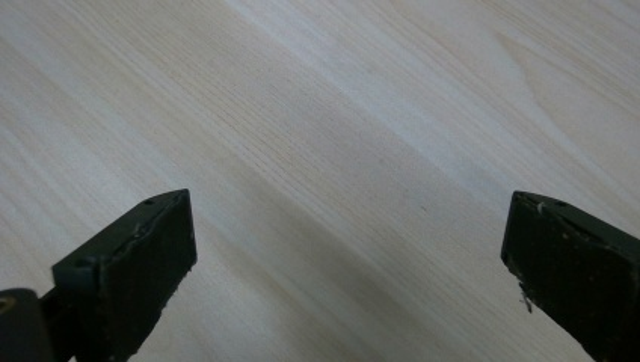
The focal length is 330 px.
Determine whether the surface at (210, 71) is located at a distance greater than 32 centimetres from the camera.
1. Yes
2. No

2

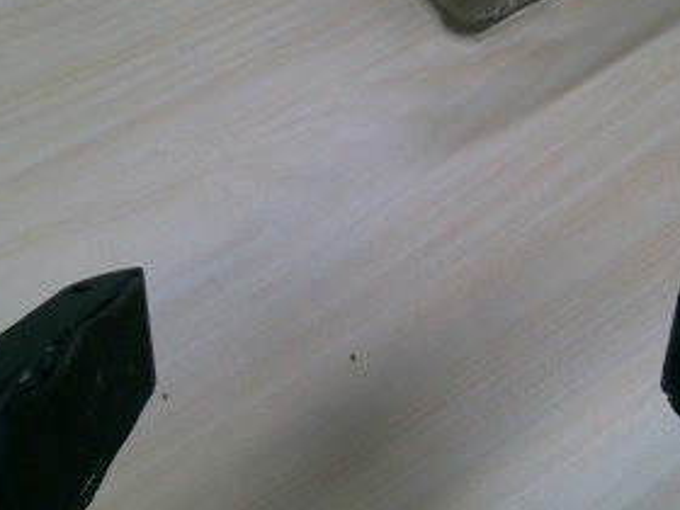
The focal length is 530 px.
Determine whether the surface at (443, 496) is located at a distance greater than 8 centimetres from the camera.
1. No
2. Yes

2

